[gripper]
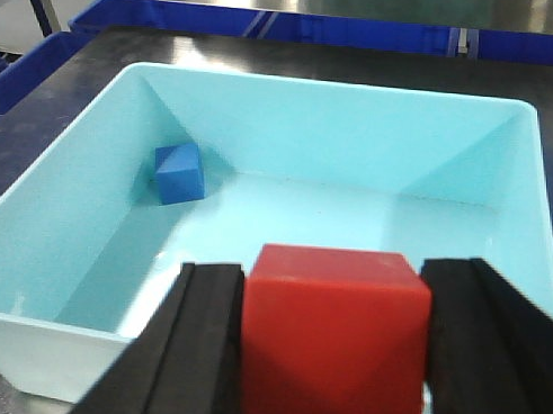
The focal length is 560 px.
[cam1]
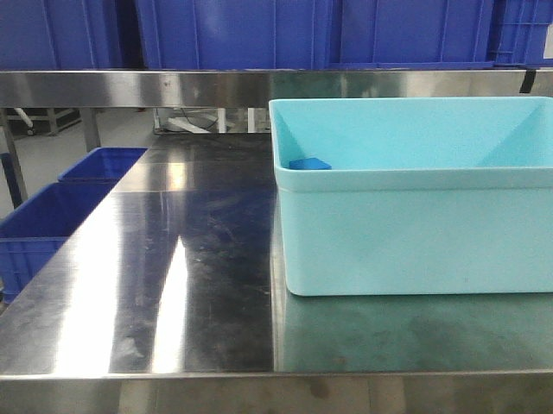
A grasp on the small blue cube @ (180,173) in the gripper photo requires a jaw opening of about 1.5 in.
